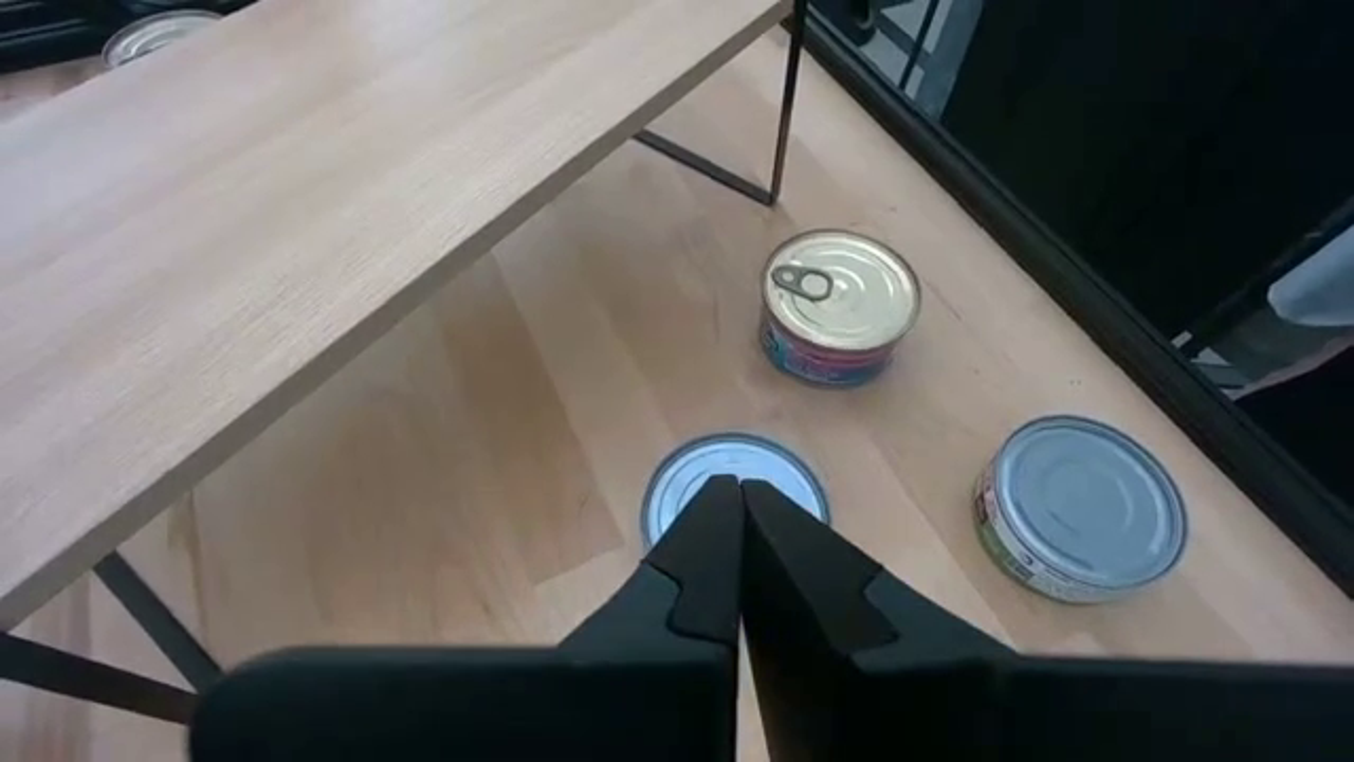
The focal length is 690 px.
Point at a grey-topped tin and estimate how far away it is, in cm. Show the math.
Position in the image: (1084, 504)
Endpoints: (1032, 589), (1133, 438)
Size in the image = √((1133 - 1032)² + (589 - 438)²) = 182 px
Real size ≈ 8.7 cm
Depth = focal length · real size / size in the image = 690 · 8.7 / 182 = 33.0 cm
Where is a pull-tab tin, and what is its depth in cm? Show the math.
Position in the image: (840, 303)
Endpoints: (762, 298), (915, 319)
Size in the image = √((915 - 762)² + (319 - 298)²) = 154 px
Real size ≈ 7.9 cm
Depth = focal length · real size / size in the image = 690 · 7.9 / 154 = 35.4 cm
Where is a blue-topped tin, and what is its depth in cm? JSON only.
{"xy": [730, 449], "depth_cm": 32.2}
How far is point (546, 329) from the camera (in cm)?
39.9
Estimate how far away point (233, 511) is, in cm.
33.6
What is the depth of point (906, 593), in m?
0.068
